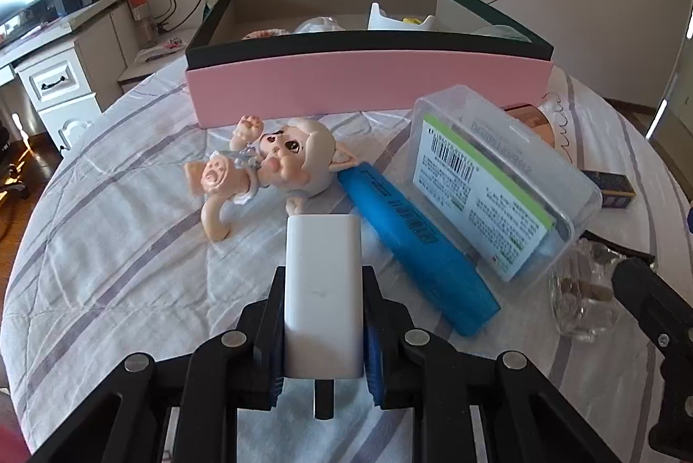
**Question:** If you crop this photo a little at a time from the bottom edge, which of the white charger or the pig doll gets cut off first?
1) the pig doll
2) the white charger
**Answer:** 2) the white charger

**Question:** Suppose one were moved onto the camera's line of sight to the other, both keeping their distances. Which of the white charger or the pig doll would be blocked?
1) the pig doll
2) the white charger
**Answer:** 1) the pig doll

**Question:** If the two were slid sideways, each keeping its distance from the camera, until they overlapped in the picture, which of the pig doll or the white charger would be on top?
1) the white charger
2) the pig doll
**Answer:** 1) the white charger

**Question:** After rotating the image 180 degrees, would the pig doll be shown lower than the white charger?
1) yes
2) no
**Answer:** 1) yes

